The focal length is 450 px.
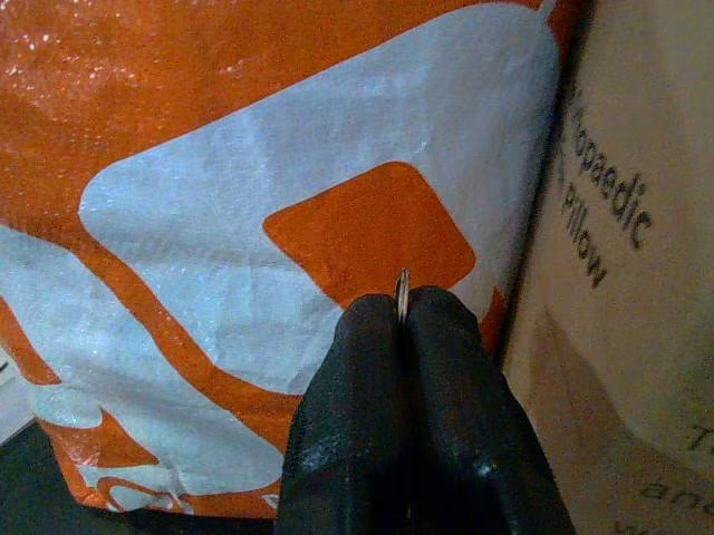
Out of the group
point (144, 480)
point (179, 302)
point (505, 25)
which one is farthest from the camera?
point (144, 480)

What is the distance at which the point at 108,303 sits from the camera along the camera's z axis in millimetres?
187

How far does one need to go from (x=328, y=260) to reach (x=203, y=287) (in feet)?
0.170

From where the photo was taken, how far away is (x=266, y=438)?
0.224 m

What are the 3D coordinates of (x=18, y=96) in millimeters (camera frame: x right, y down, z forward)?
(-106, -52, 141)

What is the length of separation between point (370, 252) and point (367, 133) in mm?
44

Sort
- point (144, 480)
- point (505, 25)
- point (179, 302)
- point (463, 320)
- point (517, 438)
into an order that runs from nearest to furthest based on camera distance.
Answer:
point (517, 438), point (463, 320), point (505, 25), point (179, 302), point (144, 480)

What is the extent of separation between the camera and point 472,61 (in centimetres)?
13.4

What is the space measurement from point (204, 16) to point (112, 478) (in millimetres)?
268

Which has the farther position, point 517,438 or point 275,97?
point 275,97

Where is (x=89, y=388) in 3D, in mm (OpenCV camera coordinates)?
(-129, 61, 217)

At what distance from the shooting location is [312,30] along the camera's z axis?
124 mm

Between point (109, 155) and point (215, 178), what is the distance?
3.7cm

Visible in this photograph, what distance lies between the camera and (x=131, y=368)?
199mm

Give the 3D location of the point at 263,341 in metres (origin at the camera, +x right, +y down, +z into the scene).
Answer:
(-0.038, 0.032, 0.184)

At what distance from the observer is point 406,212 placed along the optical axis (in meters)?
0.160

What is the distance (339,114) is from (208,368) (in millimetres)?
122

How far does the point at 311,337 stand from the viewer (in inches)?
7.17

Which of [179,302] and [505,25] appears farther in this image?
[179,302]

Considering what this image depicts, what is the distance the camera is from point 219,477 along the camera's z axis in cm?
24.9

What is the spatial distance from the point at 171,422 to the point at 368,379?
0.199m

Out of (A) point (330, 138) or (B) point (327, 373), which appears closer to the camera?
(B) point (327, 373)

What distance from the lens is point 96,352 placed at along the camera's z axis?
19.7 centimetres
